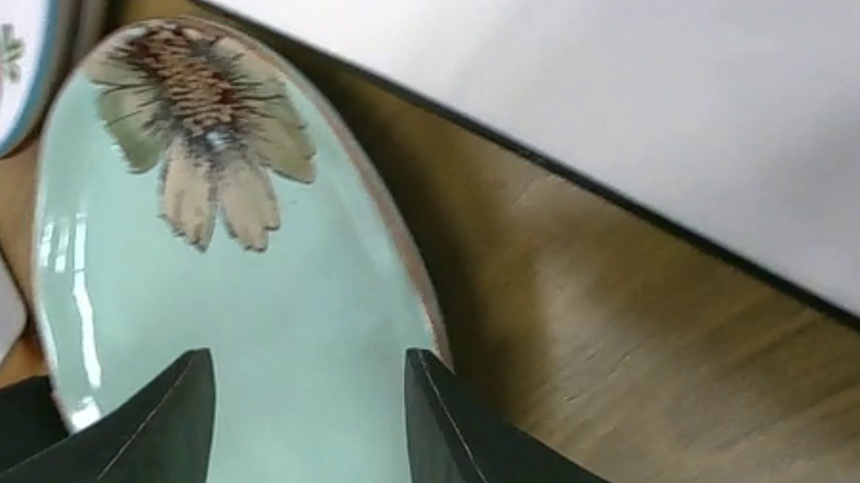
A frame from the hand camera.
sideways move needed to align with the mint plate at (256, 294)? left: 1.8 cm
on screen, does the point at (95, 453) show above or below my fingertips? below
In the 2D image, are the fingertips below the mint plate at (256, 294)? yes
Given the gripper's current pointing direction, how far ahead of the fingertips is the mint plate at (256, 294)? 5.9 cm
